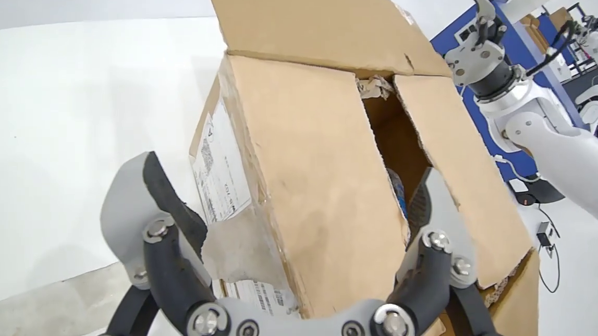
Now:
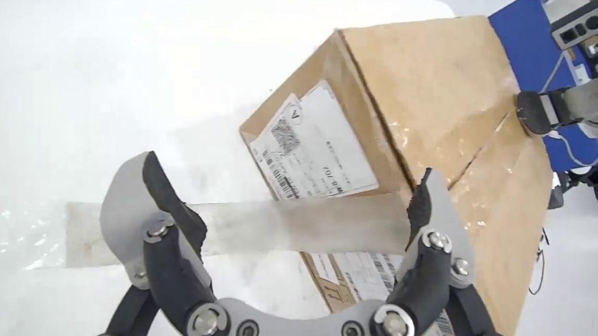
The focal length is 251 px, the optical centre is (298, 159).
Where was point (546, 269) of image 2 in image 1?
[562, 264]
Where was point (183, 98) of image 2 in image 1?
[85, 177]
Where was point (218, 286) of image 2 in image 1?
out of view
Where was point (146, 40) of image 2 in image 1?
[43, 123]
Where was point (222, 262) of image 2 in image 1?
out of view
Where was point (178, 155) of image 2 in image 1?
[77, 242]
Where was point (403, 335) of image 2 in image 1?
on the gripper
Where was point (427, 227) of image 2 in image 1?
on the gripper
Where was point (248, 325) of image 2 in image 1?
on the gripper
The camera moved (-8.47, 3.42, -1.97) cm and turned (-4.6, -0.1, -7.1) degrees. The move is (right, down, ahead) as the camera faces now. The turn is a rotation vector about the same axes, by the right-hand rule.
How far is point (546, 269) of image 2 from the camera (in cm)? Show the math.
Match in image 1: (562, 264)
Lens distortion: too large to triangulate
Depth: about 232.5 cm
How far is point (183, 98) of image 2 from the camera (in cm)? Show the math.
Match in image 1: (85, 177)
Lens distortion: too large to triangulate
Depth: about 24.3 cm
